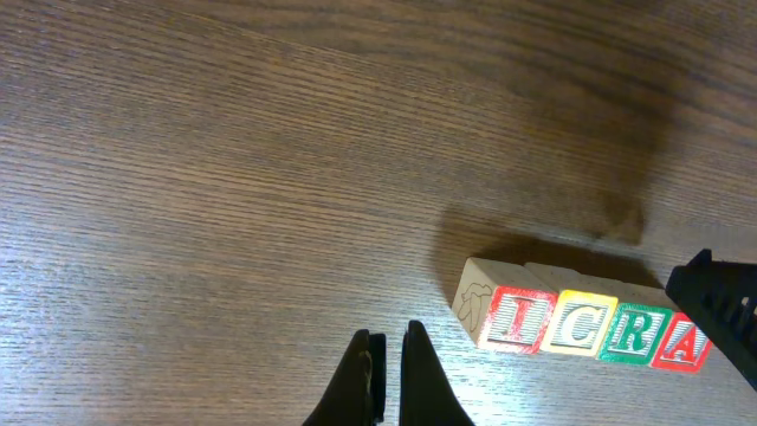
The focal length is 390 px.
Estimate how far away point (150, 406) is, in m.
0.173
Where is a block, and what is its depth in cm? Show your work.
Location: (503, 305)
Opposite edges: (457, 293), (547, 321)
Apparent span = sqrt((547 - 457)^2 + (321 - 293)^2) = 94 px
Physical span ≈ 4.0 cm
Depth = focal length * physical span / apparent span = 390 * 4.0 / 94 = 16.6 cm
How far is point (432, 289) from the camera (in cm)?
18.3
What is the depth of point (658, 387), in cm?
22.8
